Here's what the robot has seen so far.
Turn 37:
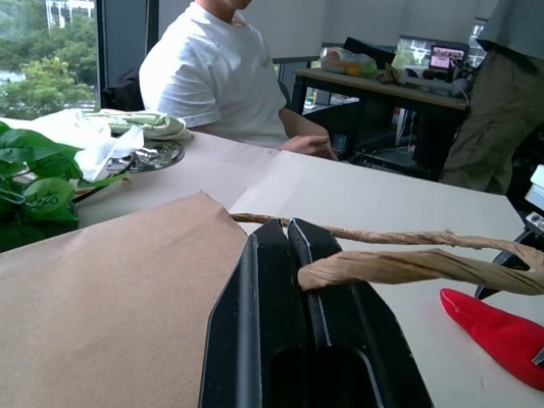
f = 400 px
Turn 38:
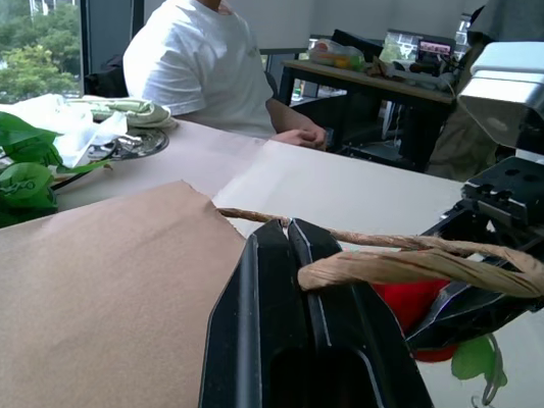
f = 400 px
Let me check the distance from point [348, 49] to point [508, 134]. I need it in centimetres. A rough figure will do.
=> 123 centimeters
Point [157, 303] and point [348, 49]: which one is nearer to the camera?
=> point [157, 303]
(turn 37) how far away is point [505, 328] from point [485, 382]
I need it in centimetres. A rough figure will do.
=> 5 centimeters
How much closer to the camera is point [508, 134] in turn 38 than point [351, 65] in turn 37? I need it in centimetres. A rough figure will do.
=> 119 centimeters
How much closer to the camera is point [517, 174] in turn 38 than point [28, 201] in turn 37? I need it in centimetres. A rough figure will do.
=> 17 centimeters
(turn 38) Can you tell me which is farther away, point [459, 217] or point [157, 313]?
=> point [459, 217]
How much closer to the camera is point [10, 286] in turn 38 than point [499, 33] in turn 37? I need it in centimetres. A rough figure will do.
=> 102 centimeters
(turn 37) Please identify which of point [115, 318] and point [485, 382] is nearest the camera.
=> point [115, 318]
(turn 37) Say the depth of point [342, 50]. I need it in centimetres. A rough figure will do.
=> 136 centimeters
